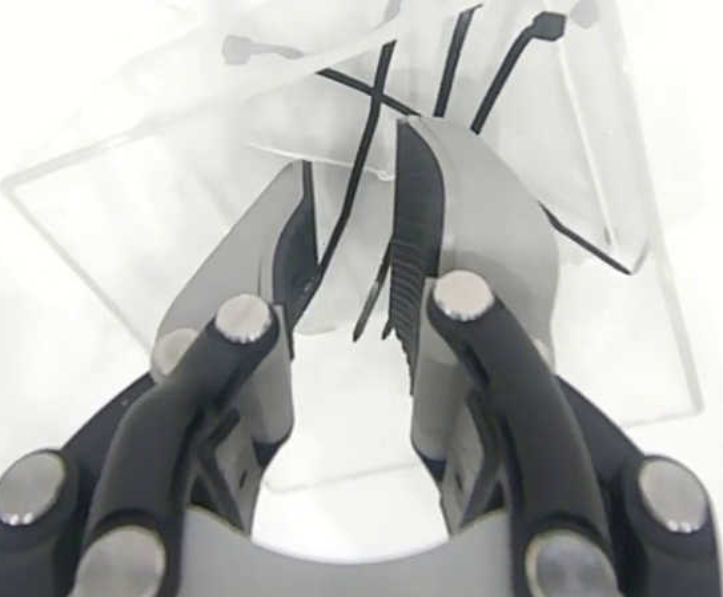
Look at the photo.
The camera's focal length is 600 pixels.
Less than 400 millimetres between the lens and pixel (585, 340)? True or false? True.
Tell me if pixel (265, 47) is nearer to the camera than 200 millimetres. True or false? True.
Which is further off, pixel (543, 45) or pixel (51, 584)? Pixel (543, 45).
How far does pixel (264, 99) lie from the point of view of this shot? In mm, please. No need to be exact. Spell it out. One hundred twenty-five millimetres.
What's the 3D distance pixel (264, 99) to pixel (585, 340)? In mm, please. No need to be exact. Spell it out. One hundred thirteen millimetres.
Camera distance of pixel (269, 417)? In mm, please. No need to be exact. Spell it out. Ninety-two millimetres.
